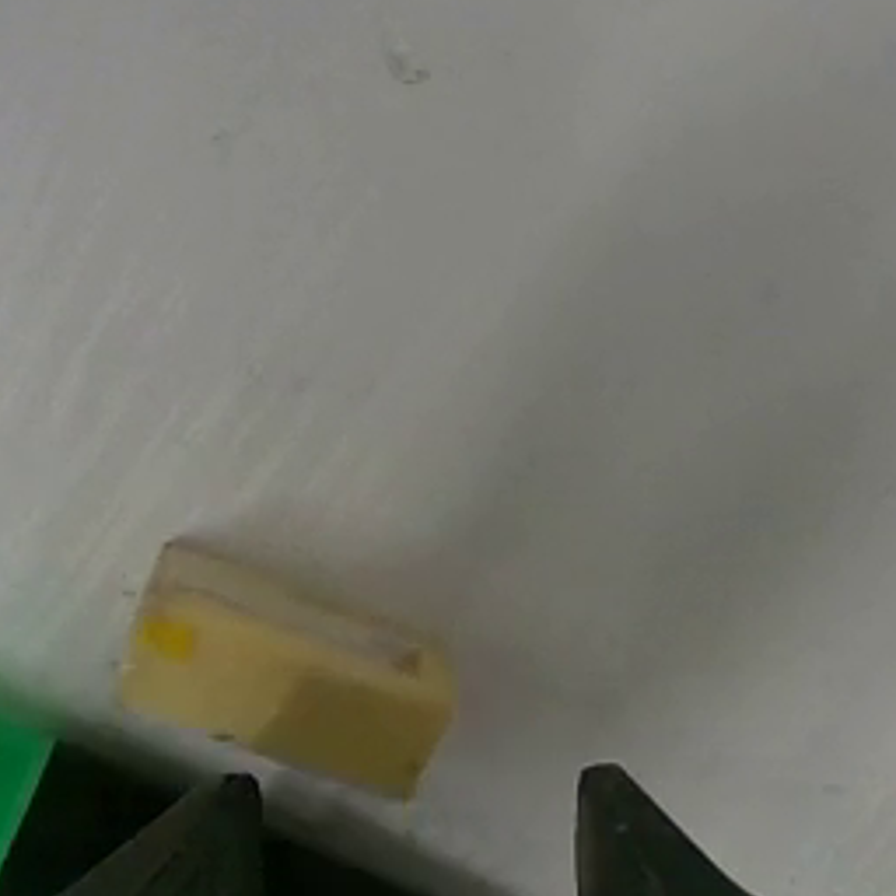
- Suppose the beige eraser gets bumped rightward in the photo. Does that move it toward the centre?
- Yes
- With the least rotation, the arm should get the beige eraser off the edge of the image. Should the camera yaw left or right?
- Right
